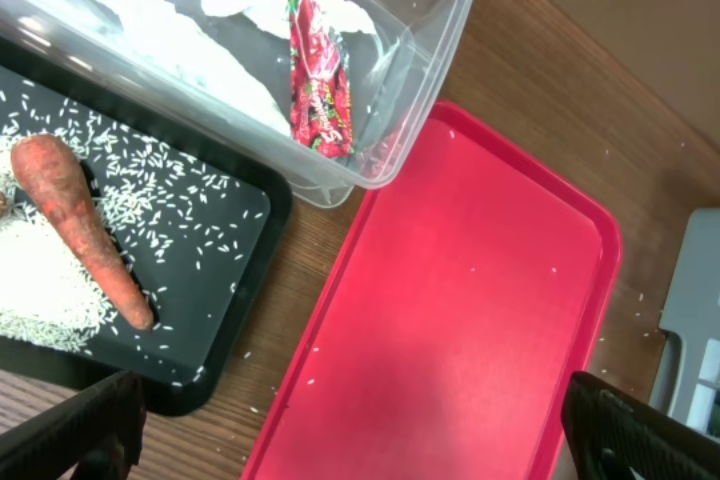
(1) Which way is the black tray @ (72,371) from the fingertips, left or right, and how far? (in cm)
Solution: Left: 20cm
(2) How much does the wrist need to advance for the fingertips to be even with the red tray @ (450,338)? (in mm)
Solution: About 259mm
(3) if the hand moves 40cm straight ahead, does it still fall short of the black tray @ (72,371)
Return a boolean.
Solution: False
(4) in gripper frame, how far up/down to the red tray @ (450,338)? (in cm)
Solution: Down: 19cm
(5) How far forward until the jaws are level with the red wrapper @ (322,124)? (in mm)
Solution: About 293mm
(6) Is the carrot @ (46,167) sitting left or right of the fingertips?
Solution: Left
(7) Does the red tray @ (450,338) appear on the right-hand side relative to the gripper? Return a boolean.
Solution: True
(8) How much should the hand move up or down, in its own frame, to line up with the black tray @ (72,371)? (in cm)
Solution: Down: 14cm
